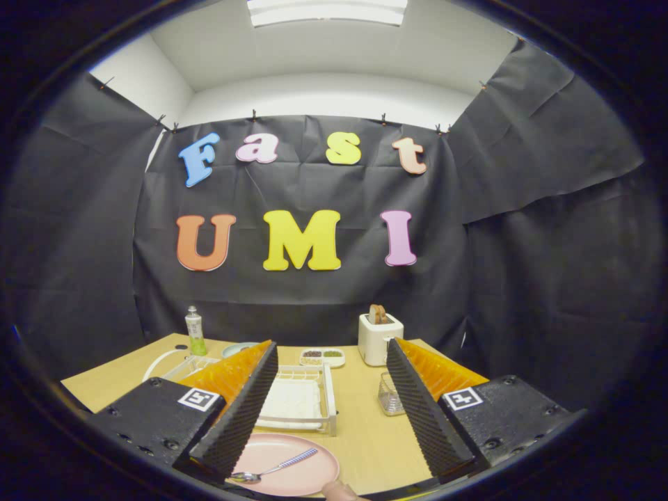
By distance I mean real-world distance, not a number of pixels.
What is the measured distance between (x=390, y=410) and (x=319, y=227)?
0.875 m

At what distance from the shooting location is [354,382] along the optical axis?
52.4 cm

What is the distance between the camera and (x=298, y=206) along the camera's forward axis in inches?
40.64

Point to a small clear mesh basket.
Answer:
(390, 397)

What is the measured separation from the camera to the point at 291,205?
3.371ft

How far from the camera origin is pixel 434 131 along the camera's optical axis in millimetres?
1181

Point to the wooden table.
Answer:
(370, 431)

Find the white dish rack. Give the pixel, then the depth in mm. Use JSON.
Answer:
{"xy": [300, 400], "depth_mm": 409}

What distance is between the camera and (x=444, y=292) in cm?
105.3

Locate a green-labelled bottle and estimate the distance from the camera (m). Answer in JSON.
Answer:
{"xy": [194, 332], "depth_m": 0.625}

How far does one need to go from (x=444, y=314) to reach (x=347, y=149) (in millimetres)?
1141

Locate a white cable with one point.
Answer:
[153,365]

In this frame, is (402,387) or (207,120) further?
(207,120)

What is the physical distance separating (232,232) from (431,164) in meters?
1.164

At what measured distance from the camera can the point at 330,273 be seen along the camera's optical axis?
1.009 meters

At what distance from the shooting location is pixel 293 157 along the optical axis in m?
1.061

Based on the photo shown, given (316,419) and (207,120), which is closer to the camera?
(316,419)

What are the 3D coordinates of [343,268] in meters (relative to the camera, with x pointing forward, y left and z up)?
(1.020, -0.043, -0.093)

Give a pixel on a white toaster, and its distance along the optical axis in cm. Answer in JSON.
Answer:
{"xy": [379, 337], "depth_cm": 64.2}

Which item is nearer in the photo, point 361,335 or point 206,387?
point 206,387

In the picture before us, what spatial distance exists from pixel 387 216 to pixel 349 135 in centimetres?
59.2

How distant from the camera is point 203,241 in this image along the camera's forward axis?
0.932 meters

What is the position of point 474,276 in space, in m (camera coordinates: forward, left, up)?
(1.007, -0.743, -0.153)
